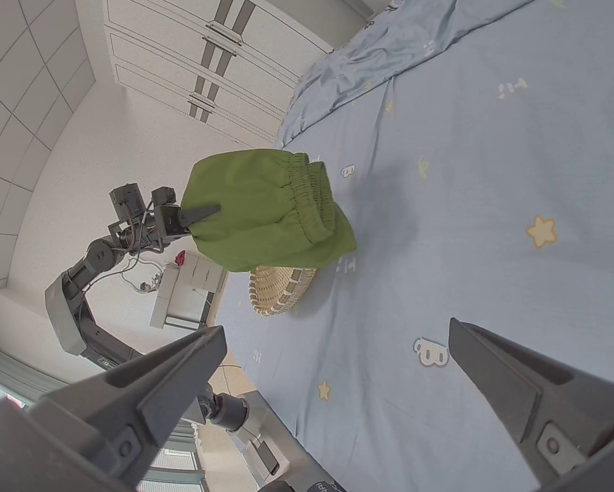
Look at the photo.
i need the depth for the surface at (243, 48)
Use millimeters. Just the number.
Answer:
1131
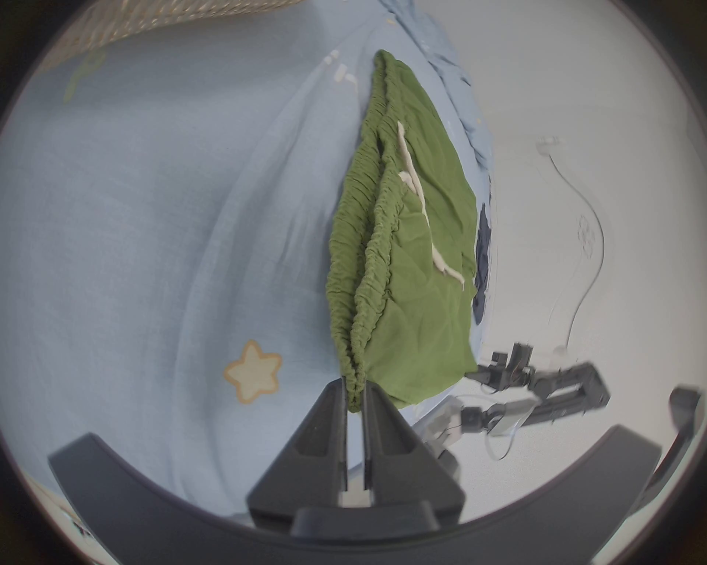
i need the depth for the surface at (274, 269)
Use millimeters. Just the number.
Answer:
102
